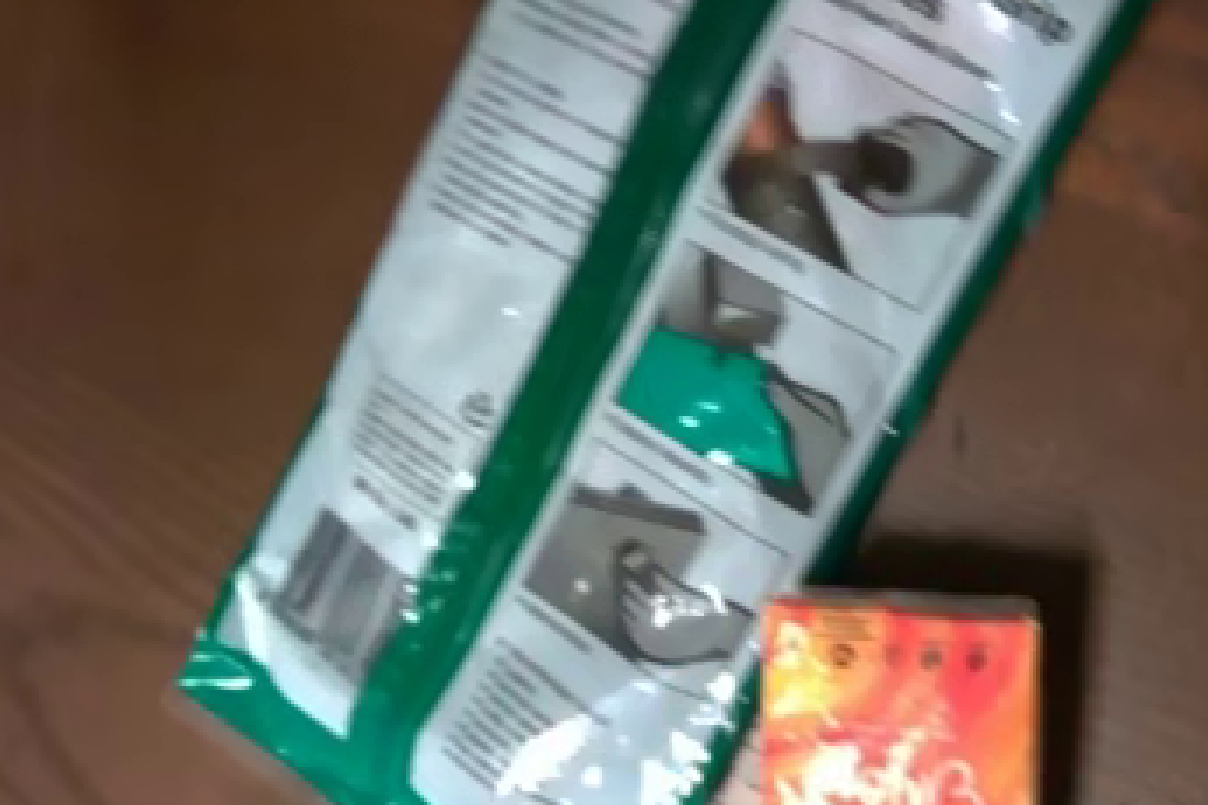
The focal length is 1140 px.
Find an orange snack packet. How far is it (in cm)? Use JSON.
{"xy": [901, 677], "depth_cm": 21.2}
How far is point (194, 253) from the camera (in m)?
0.304
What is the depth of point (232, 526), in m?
0.305
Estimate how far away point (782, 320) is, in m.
0.234
